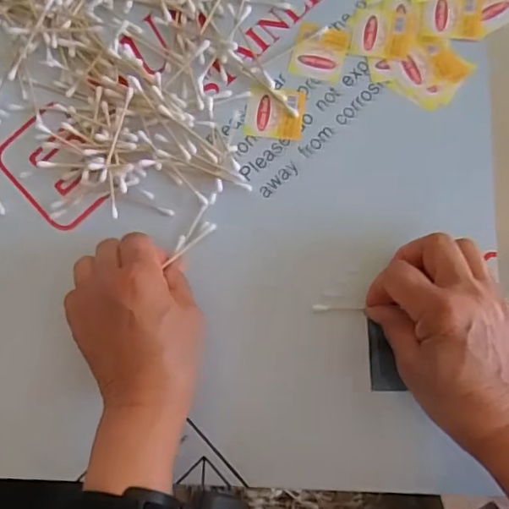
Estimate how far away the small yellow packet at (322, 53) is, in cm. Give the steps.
Endpoints: (332, 28), (317, 81)
Real size ≈ 4.2 cm
Apparent size = √((332 - 317)² + (81 - 28)²) = 55 px
Focal length ≈ 540 px
Depth = focal length · real size / apparent size = 540 · 4.2 / 55 = 41.2 cm
